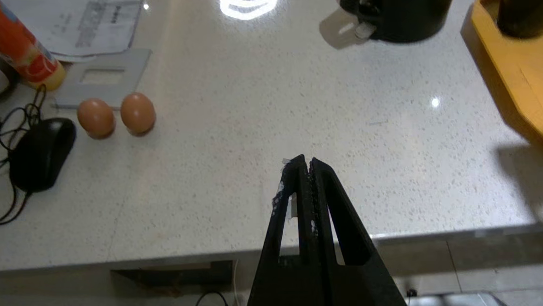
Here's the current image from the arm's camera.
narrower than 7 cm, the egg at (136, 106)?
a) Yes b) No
a) Yes
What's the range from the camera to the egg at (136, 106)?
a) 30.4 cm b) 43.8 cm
b) 43.8 cm
